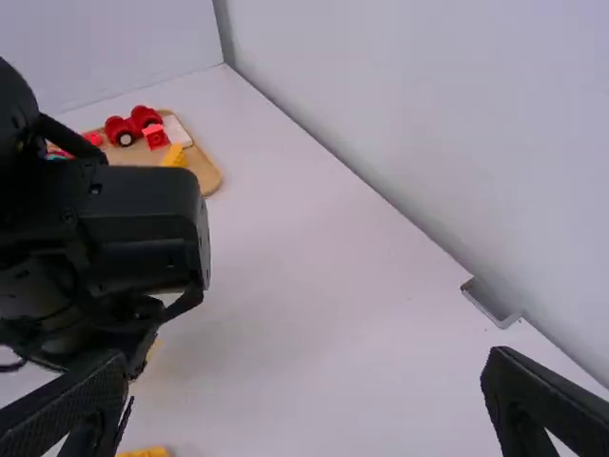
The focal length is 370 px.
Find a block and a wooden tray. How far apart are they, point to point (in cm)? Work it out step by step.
Block: pixel (155, 135), depth ≈ 62.3 cm
Wooden tray: pixel (136, 154), depth ≈ 62.5 cm
Difference in the image plane ≈ 4.6 cm
Depth difference = 62.5 − 62.3 = 0.2 cm
Distance = √(difference in the image plane² + depth difference²) = √(4.6² + 0.2²) = 4.6 cm
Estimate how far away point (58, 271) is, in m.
0.19
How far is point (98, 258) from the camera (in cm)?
18.3
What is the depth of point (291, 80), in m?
0.68
